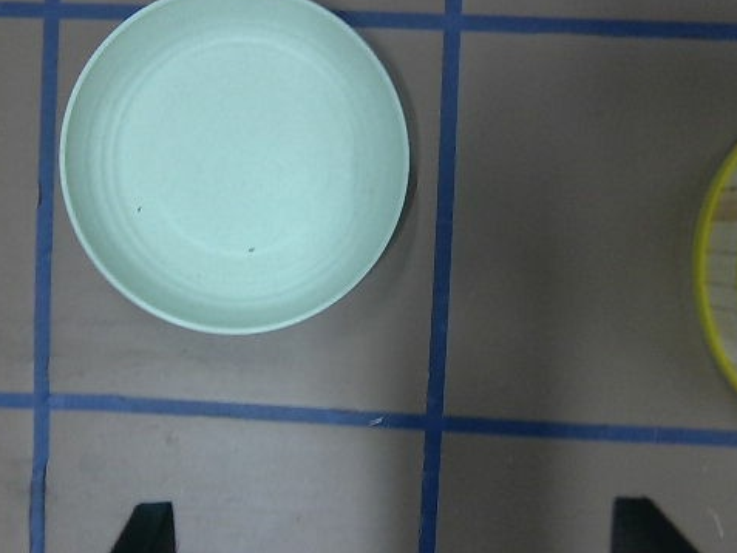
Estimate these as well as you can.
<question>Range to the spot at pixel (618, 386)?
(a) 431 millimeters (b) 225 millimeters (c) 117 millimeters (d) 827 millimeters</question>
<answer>(a)</answer>
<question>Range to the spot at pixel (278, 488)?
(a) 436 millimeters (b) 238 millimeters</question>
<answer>(a)</answer>
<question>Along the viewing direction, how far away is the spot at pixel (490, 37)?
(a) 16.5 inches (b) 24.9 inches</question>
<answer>(a)</answer>
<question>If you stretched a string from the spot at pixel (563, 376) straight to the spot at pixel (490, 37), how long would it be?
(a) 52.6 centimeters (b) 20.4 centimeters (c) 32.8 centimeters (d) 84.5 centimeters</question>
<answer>(b)</answer>
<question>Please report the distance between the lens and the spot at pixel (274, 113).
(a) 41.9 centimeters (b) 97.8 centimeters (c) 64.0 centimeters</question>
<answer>(a)</answer>
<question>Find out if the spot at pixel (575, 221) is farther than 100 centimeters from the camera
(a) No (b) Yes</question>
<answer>(a)</answer>
